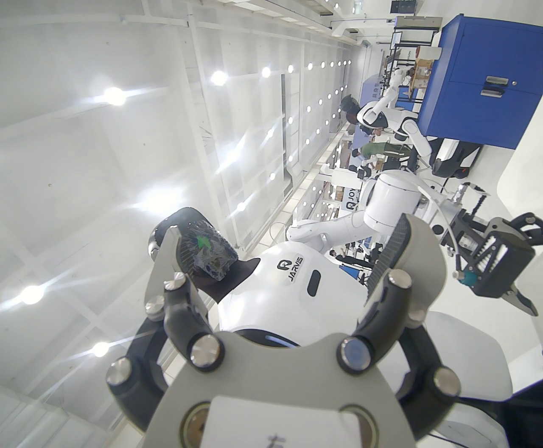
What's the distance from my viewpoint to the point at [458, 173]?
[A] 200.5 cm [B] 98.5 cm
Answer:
A
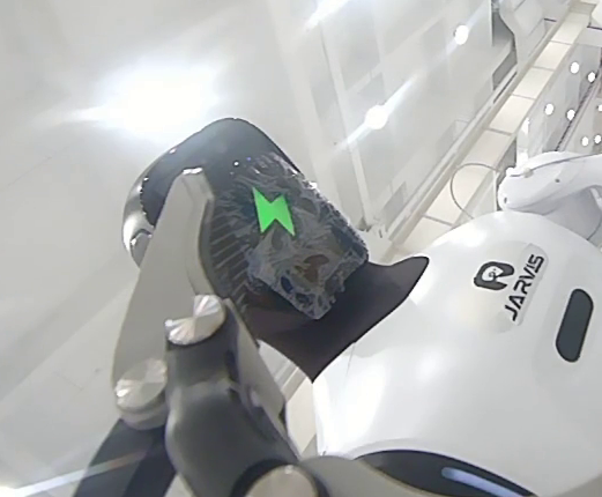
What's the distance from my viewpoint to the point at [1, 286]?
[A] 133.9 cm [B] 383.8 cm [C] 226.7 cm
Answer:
B
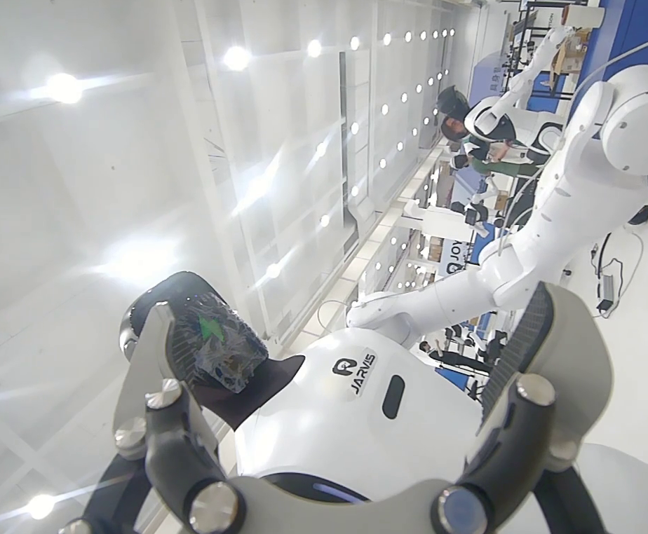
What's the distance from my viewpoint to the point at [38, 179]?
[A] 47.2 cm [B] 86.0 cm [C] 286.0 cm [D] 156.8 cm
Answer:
C
